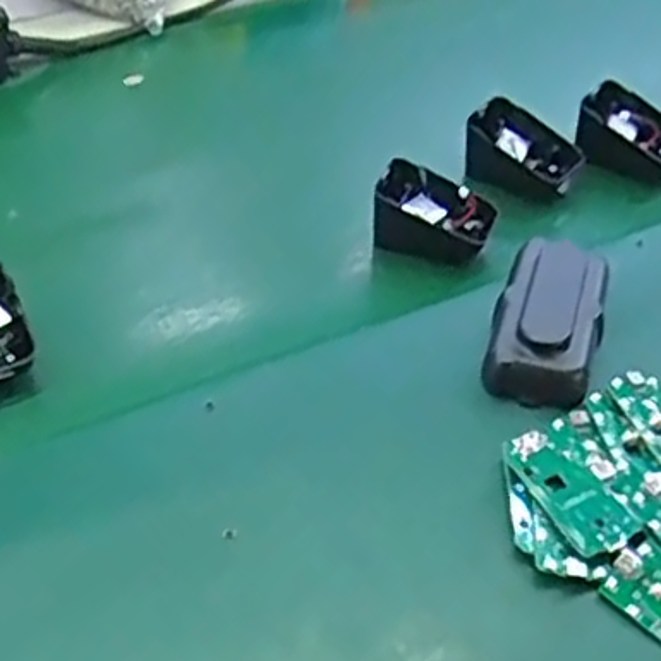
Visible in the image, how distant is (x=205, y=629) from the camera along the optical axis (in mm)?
402

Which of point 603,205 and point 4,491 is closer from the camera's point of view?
point 4,491

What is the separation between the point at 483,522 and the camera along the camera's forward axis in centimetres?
44.1

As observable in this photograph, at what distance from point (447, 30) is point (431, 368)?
2.013 ft

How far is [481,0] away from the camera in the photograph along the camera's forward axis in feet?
3.325

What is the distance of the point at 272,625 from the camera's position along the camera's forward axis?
0.405 metres

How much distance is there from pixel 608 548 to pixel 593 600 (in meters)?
0.023

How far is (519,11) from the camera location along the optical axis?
3.316ft

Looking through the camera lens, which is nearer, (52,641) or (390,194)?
(52,641)

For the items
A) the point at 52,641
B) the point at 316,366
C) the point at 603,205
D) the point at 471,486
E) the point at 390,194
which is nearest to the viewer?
the point at 52,641

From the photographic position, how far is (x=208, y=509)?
44.4 centimetres

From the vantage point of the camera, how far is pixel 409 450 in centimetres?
46.8

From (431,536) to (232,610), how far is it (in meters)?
0.092

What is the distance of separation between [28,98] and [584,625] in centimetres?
58.2

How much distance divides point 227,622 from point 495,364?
184mm

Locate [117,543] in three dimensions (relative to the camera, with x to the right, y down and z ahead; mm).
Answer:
(-92, 92, 429)

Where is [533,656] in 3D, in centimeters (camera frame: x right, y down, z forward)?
(8.1, 13.0, 39.9)

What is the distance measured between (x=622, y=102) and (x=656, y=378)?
22.4cm

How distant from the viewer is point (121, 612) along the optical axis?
406mm

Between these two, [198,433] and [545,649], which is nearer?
[545,649]

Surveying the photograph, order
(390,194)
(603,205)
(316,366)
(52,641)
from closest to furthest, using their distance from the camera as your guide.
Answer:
(52,641) → (316,366) → (390,194) → (603,205)

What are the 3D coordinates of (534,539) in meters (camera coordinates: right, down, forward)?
(0.087, 0.089, 0.428)

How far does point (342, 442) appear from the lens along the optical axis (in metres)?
0.476
